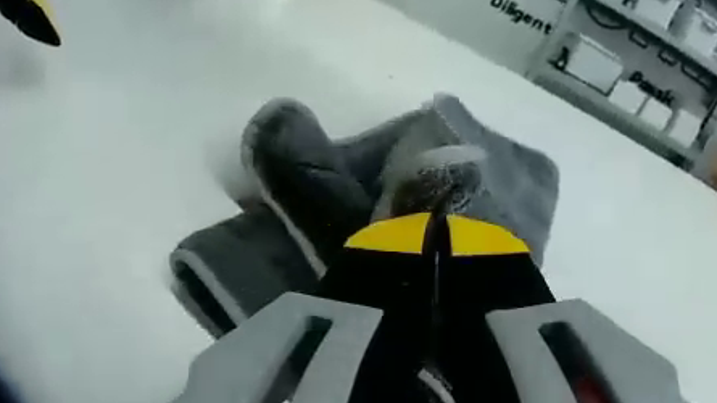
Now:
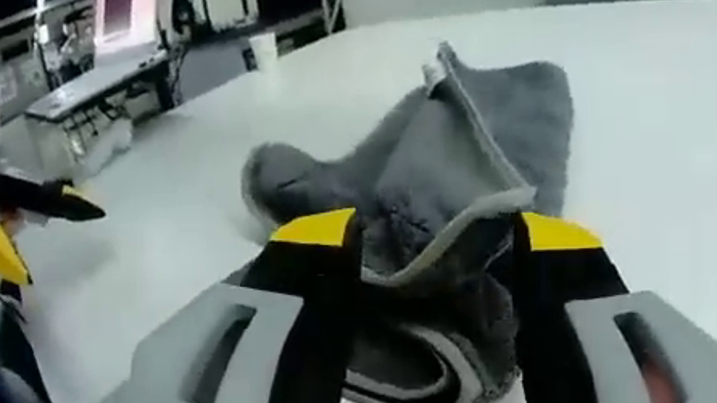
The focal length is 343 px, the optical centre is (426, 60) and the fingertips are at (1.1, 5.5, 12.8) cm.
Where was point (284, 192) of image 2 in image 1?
[305, 173]
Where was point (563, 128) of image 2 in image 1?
[544, 227]
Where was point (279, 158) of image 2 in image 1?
[306, 130]
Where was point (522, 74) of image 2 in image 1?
[527, 158]
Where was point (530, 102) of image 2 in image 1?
[527, 189]
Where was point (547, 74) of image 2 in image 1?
[547, 171]
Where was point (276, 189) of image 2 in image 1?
[295, 164]
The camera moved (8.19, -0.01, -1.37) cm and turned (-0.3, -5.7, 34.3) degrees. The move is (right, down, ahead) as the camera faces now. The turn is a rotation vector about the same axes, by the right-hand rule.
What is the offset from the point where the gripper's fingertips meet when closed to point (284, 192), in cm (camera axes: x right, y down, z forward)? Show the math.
Match in image 1: (305, 173)
Lens distortion: too large to triangulate
Depth ≈ 18.8 cm
Right of the camera ≈ -8.8 cm
Down from the camera ≈ 8.2 cm
Offset = (right, down, depth) - fingertips = (-8.8, 8.2, 18.8) - (1.1, 5.5, 12.8) = (-9.9, 2.7, 6.0) cm
Between the fingers? no
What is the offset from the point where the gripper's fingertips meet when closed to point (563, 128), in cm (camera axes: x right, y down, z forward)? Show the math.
Match in image 1: (544, 227)
Lens distortion: too large to triangulate
Depth ≈ 26.2 cm
Right of the camera ≈ 11.2 cm
Down from the camera ≈ 5.6 cm
Offset = (right, down, depth) - fingertips = (11.2, 5.6, 26.2) - (1.1, 5.5, 12.8) = (10.1, 0.1, 13.4) cm
Between the fingers? no
